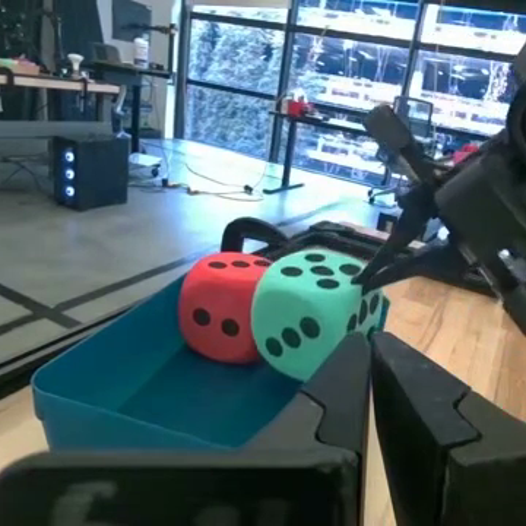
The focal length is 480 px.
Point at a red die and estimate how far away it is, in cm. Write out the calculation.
Position in the image: (221, 279)
Edge pixels: (214, 359), (227, 253)
Apparent size = sqrt((227 - 214)^2 + (359 - 253)^2) = 107 px
Actual size ≈ 9.6 cm
Depth = focal length * actual size / apparent size = 480 * 9.6 / 107 = 43.1 cm
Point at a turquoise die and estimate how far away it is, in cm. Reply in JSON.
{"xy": [313, 307], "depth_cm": 34.9}
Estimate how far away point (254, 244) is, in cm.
71.4
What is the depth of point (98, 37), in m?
3.689
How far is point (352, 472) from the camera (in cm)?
3.8
